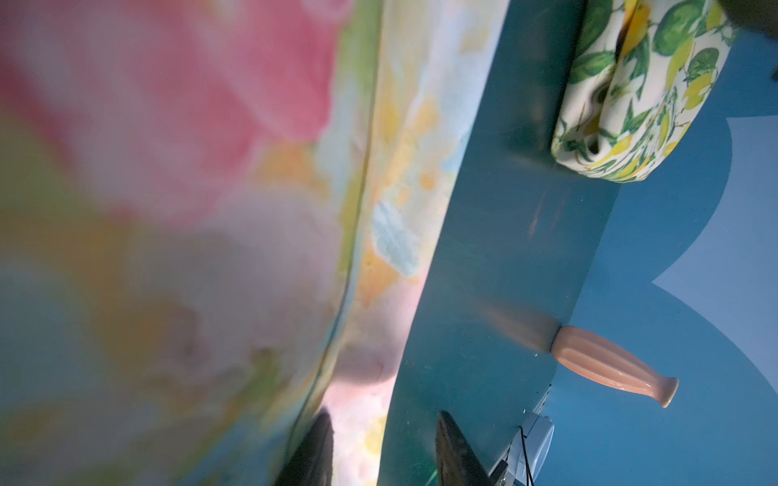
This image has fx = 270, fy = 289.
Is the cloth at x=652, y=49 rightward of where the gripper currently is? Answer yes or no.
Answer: yes
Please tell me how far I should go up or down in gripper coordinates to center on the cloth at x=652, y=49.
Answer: The up/down offset of the cloth at x=652, y=49 from the tool axis, in the gripper's frame, is 11.4 centimeters up.
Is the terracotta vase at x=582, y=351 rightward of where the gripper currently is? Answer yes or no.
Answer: yes
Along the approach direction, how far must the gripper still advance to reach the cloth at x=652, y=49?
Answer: Looks like 8.9 centimeters.
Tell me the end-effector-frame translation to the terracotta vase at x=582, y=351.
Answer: Go 27.8 centimeters right, 18.2 centimeters down and 22.0 centimeters forward.
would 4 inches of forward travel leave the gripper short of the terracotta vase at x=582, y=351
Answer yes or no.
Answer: yes
